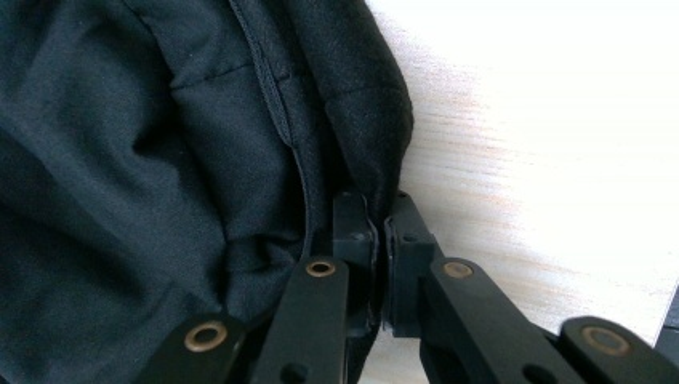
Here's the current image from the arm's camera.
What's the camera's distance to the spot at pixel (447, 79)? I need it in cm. 12.5 cm
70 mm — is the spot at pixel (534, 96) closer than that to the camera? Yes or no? no
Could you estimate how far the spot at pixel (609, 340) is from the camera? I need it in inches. 2.2 in
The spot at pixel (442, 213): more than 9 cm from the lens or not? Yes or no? yes
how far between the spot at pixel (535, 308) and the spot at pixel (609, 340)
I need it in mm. 89 mm
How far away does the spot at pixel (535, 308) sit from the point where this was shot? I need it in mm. 136 mm
